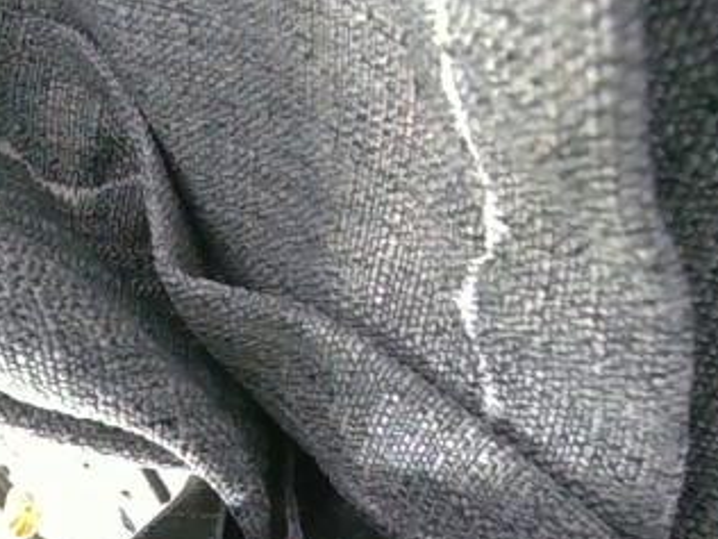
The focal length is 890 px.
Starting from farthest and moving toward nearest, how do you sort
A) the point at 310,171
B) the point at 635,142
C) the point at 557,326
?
the point at 310,171
the point at 557,326
the point at 635,142

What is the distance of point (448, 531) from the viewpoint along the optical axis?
3.76 inches

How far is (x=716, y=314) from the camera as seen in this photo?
69mm

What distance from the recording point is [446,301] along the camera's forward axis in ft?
0.30

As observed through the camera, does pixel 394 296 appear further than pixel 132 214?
No

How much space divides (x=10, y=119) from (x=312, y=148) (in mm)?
44

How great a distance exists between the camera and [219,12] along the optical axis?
0.10 metres

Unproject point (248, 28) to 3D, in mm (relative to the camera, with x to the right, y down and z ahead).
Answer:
(-12, -26, 98)

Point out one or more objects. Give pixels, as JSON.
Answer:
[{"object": "napkin", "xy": [462, 114]}]

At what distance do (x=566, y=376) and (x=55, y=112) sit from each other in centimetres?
7.5

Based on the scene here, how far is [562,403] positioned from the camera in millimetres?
82

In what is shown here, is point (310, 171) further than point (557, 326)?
Yes

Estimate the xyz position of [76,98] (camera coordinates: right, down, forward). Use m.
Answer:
(-0.038, -0.023, 0.116)

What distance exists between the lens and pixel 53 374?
0.318ft

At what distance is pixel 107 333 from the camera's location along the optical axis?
0.10 meters

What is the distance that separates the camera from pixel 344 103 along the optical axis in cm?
9.3
